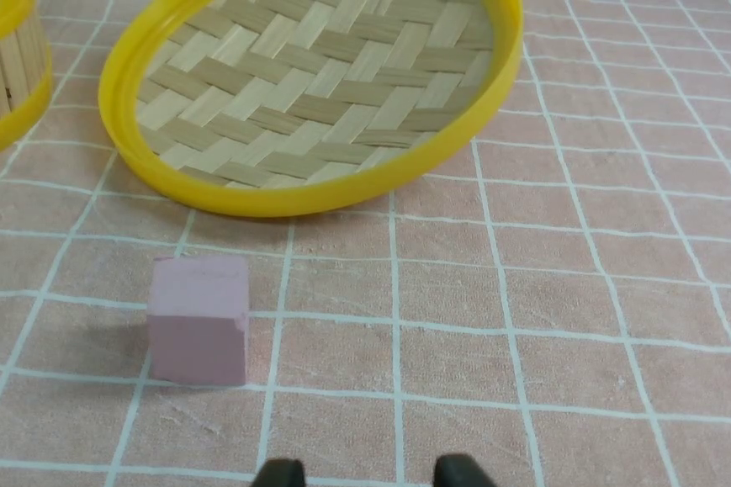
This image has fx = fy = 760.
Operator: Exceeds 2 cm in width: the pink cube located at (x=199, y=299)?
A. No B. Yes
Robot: B. Yes
